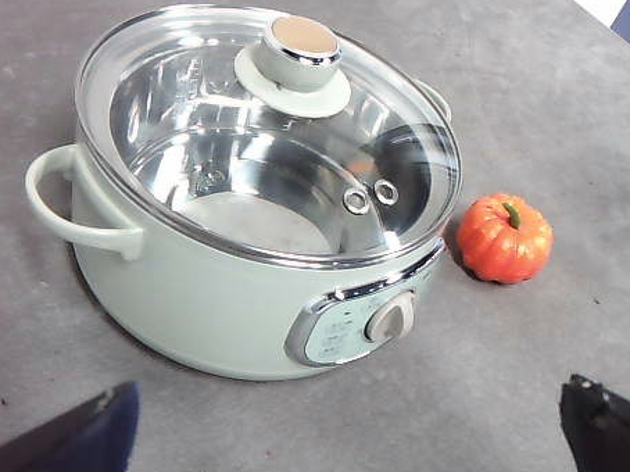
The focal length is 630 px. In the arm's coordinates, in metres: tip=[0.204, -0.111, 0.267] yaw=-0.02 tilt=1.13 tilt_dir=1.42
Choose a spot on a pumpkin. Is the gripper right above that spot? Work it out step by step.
Pumpkin: pixel (504, 236)
Spot straight below the gripper: below the picture
Offset right in the picture ≈ 0.189 m
Offset up in the picture ≈ 0.310 m
Picture right, in the arm's axes = (cos(yaw), sin(yaw)) = (cos(-0.02), sin(-0.02)) = (1.000, -0.020)
Picture up, in the arm's axes = (-sin(yaw), cos(yaw)) = (0.020, 1.000)
Move = offset right · picture right + offset up · picture up = 0.189 · (1.000, -0.020) + 0.310 · (0.020, 1.000) = (0.195, 0.306) m
New position = tip + move = (0.204, -0.111) + (0.195, 0.306) = (0.399, 0.195) m
Distance to move = √(0.195² + 0.306²) = 0.363 m
Lined up (within 0.02 m)? 0.363 ≥ 0.02, so no
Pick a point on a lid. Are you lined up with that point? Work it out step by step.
Lid: pixel (319, 172)
Spot straight below the gripper: below the picture
Offset right in the picture ≈ 0.028 m
Offset up in the picture ≈ 0.340 m
Picture right, in the arm's axes = (cos(yaw), sin(yaw)) = (cos(-0.02), sin(-0.02)) = (1.000, -0.020)
Picture up, in the arm's axes = (-sin(yaw), cos(yaw)) = (0.020, 1.000)
Move = offset right · picture right + offset up · picture up = 0.028 · (1.000, -0.020) + 0.340 · (0.020, 1.000) = (0.035, 0.339) m
New position = tip + move = (0.204, -0.111) + (0.035, 0.339) = (0.239, 0.228) m
Distance to move = √(0.035² + 0.339²) = 0.341 m
Lined up (within 0.02 m)? 0.341 ≥ 0.02, so no
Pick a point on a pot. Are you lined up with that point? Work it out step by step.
Pot: pixel (264, 174)
Spot straight below the gripper: below the picture
Offset right in the picture ≈ -0.015 m
Offset up in the picture ≈ 0.344 m
Picture right, in the arm's axes = (cos(yaw), sin(yaw)) = (cos(-0.02), sin(-0.02)) = (1.000, -0.020)
Picture up, in the arm's axes = (-sin(yaw), cos(yaw)) = (0.020, 1.000)
Move = offset right · picture right + offset up · picture up = -0.015 · (1.000, -0.020) + 0.344 · (0.020, 1.000) = (-0.008, 0.344) m
New position = tip + move = (0.204, -0.111) + (-0.008, 0.344) = (0.196, 0.233) m
Distance to move = √((-0.008)² + 0.344²) = 0.344 m
Lined up (within 0.02 m)? 0.344 ≥ 0.02, so no
